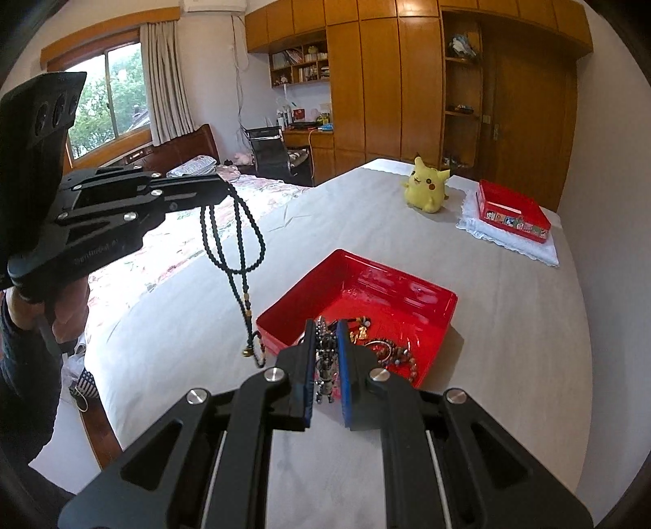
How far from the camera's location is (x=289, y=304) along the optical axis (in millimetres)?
417

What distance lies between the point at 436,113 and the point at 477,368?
6.669 feet

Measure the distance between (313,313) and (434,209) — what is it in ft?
1.68

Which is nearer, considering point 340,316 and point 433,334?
point 433,334

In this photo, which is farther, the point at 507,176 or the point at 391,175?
the point at 507,176

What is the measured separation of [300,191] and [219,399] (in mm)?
1766

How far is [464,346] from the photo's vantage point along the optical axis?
0.37 metres

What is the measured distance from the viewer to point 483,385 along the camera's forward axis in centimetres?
30.3

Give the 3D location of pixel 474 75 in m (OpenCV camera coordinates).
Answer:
(1.274, -1.648, 1.387)

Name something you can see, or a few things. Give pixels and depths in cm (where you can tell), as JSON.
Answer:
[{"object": "silver chain necklace", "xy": [324, 366]}, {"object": "red open tray", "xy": [409, 290], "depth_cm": 43.2}, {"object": "yellow Pikachu plush", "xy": [425, 185], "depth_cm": 66.5}, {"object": "black bead necklace", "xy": [243, 244]}]

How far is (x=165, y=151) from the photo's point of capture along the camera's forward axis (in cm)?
194.7

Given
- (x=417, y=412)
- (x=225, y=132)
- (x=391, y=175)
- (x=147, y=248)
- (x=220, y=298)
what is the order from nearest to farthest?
(x=417, y=412)
(x=220, y=298)
(x=391, y=175)
(x=147, y=248)
(x=225, y=132)

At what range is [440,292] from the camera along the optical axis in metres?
0.39

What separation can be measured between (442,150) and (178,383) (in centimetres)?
226.3

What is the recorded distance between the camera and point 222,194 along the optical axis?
0.487 feet

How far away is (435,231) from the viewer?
64.4cm

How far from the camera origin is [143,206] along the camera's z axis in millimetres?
102

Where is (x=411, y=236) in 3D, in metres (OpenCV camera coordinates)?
(0.222, -0.080, 0.629)
